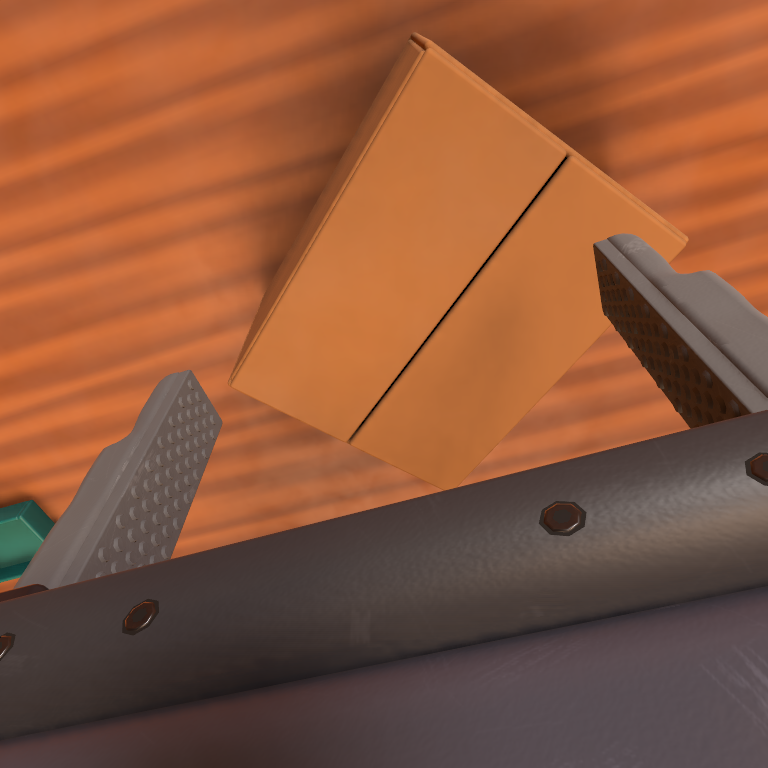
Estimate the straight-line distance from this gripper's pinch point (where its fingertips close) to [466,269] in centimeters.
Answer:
5.8

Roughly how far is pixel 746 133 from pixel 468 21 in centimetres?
13.5

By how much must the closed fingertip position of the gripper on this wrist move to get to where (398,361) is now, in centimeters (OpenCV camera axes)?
(0.4, 0.3, 6.3)

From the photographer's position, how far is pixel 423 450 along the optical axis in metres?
0.243

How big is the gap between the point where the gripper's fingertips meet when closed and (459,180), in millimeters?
63

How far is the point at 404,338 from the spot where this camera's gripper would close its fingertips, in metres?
0.058

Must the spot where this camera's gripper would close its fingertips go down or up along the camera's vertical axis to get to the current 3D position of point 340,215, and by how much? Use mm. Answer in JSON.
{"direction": "up", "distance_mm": 44}

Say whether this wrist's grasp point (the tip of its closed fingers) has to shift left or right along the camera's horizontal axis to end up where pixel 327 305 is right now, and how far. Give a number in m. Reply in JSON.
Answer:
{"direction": "left", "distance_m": 0.022}

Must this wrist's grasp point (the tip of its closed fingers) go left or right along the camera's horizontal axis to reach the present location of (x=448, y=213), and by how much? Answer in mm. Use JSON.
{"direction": "right", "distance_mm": 19}

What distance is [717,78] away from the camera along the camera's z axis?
0.245 meters

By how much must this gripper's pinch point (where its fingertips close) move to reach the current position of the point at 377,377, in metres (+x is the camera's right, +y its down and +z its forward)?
(-0.004, 0.009, 0.067)

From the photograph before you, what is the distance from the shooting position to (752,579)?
49 millimetres

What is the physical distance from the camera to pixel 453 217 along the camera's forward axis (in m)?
0.189

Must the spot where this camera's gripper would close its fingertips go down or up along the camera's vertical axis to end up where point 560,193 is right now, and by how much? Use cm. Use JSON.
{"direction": "up", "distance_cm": 5.0}

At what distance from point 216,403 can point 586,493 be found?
29.8 centimetres

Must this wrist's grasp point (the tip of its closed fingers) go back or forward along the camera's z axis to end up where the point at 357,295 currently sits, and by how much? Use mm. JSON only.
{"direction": "forward", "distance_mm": 48}

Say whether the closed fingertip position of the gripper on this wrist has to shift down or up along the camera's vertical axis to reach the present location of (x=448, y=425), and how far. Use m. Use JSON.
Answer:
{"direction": "down", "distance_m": 0.029}

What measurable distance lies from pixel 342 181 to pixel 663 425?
25.6cm

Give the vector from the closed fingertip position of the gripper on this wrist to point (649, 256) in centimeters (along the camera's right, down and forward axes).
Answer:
(5.6, -1.6, -3.1)

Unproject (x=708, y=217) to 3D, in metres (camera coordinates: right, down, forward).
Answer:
(0.157, -0.081, 0.277)
